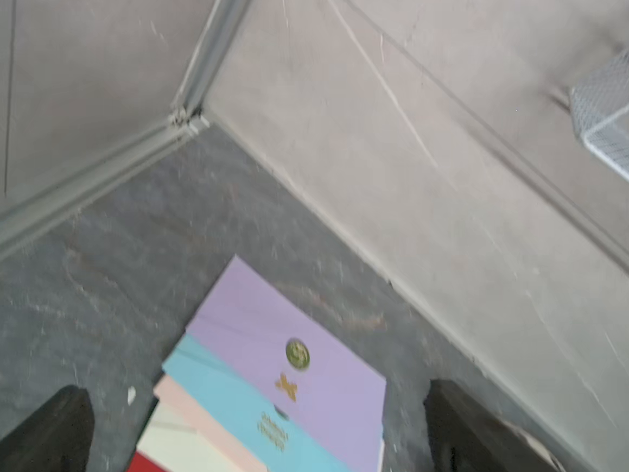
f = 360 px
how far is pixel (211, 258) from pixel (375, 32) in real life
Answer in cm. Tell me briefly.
The distance of pixel (375, 32) from pixel (211, 258) is about 32 cm.

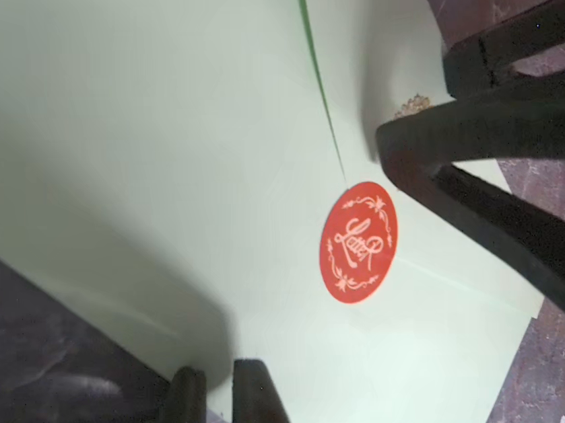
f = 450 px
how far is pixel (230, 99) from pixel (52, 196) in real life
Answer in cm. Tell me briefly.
The distance of pixel (52, 196) from pixel (230, 99) is about 4 cm.

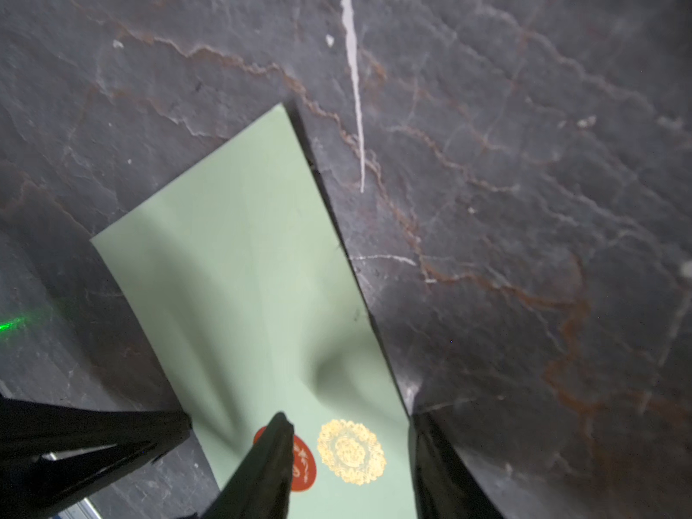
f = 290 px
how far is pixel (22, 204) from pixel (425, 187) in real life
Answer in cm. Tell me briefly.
The distance of pixel (425, 187) from pixel (22, 204) is about 19 cm.

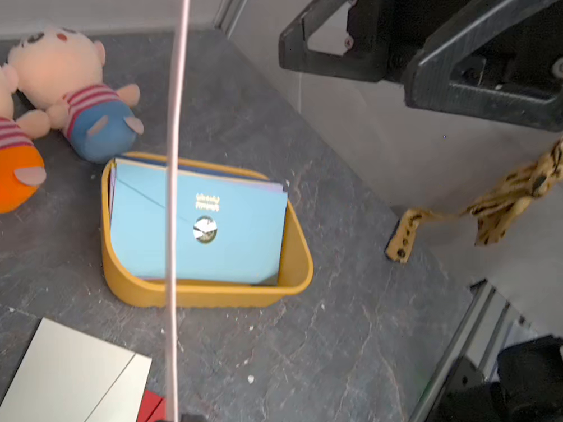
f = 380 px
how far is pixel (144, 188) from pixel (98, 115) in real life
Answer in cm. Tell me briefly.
The distance of pixel (98, 115) from pixel (144, 188) is about 10 cm.

